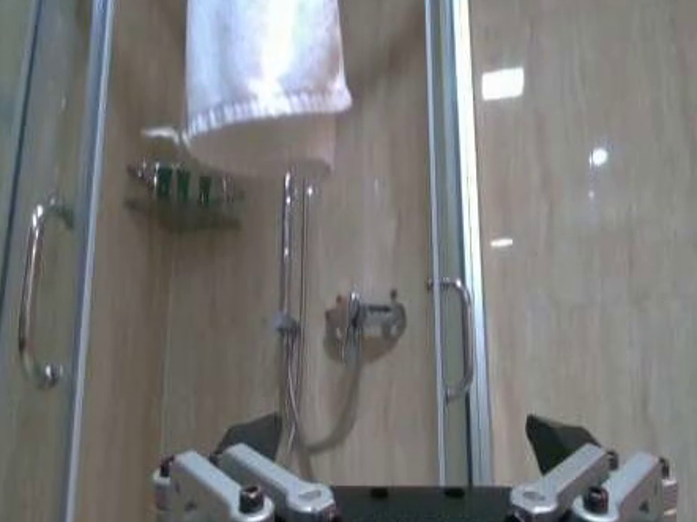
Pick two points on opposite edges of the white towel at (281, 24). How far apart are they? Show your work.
Actual size ≈ 15.4 cm
Opposite edges: (188, 24), (338, 24)
Size in pixels = 338 − 188 = 150 px
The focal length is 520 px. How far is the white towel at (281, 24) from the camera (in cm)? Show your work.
Distance = focal length × actual size ÷ size in pixels = 520 × 15.4 ÷ 150 = 53.4 cm
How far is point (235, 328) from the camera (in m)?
1.411
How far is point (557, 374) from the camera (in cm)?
118.5
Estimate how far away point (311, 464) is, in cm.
128.5
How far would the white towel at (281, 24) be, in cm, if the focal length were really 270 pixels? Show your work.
Distance = focal length × actual size ÷ size in pixels = 270 × 15.4 ÷ 150 = 27.7 cm
